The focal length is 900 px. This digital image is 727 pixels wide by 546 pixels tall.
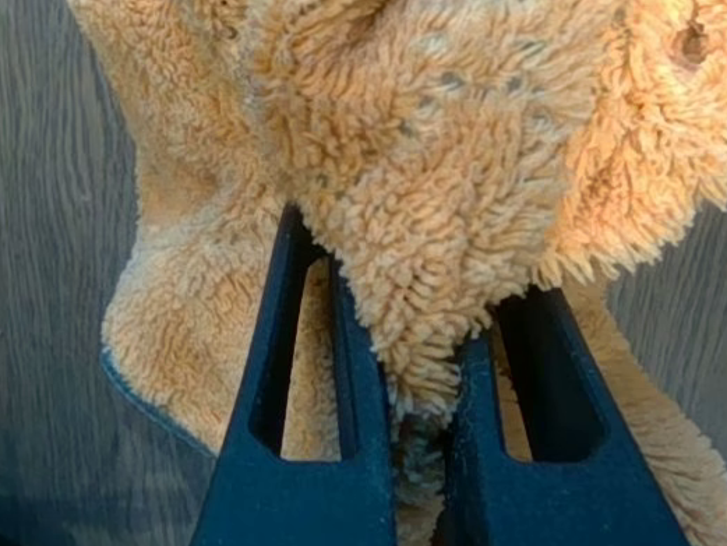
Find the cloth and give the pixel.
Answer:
(489, 27)

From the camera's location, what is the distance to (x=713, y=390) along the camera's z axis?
18.57 inches

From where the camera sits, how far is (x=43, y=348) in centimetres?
46.9

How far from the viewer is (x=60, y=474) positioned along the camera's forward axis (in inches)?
20.06

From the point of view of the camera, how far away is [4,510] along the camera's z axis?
0.522 meters

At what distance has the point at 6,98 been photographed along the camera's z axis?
402mm

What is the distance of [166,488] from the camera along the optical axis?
514mm

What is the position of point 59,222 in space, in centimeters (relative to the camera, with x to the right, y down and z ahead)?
(-14.9, -2.4, 43.2)

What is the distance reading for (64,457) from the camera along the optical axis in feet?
1.651

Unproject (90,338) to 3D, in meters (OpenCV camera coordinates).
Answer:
(-0.143, 0.034, 0.466)

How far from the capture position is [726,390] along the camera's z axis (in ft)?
1.546
